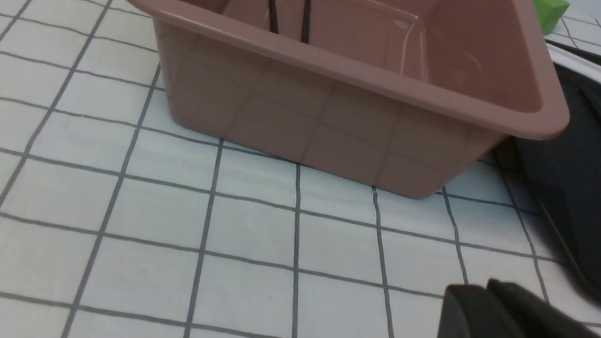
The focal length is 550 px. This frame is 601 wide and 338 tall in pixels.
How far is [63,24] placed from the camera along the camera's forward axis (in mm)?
358

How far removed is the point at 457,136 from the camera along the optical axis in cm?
27.5

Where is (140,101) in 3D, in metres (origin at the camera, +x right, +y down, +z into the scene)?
(-0.096, -0.041, 0.326)

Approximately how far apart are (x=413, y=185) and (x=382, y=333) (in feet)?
0.309

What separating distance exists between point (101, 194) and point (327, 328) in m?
0.128

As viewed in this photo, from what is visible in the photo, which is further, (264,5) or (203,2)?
(264,5)

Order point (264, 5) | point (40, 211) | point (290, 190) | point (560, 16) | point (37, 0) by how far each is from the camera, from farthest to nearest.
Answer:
point (560, 16)
point (264, 5)
point (37, 0)
point (290, 190)
point (40, 211)

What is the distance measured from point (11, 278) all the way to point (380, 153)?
0.189m

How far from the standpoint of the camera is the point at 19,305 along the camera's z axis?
0.708ft

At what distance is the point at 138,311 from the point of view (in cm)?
22.9

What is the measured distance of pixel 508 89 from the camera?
0.315 m

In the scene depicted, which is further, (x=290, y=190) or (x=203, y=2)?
(x=203, y=2)

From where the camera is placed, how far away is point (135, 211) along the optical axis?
26.6 centimetres

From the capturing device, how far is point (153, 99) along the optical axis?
1.084 ft

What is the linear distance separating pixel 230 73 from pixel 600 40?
0.498 meters

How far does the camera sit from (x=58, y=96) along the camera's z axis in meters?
0.308

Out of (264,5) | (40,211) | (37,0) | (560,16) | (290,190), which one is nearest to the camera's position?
(40,211)

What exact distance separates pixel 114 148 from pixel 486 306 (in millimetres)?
235

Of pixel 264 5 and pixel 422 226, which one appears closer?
pixel 422 226

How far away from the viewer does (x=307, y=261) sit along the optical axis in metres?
0.276

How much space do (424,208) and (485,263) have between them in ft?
0.151

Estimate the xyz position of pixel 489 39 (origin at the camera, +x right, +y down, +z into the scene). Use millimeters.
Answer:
(122, -84, 367)

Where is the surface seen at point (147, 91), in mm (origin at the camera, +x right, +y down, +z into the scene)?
(-94, -48, 334)
